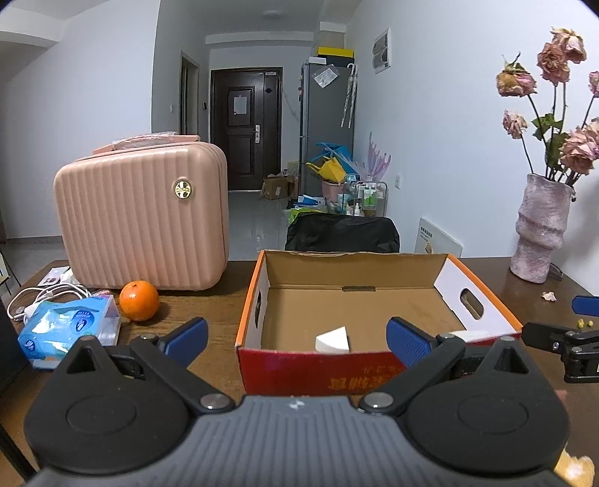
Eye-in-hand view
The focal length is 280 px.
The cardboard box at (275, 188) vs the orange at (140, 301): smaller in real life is the orange.
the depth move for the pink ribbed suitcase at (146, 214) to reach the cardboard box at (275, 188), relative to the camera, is farther
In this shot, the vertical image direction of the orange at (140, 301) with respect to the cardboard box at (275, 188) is down.
